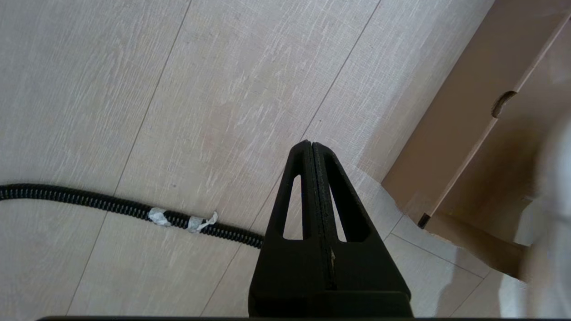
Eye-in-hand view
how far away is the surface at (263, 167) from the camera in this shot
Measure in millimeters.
403
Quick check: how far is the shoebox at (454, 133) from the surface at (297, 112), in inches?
7.3
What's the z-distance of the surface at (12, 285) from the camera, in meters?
0.447
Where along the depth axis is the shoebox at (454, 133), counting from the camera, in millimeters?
325
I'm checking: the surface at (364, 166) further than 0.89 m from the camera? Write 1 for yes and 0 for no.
0
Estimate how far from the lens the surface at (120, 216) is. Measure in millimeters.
417
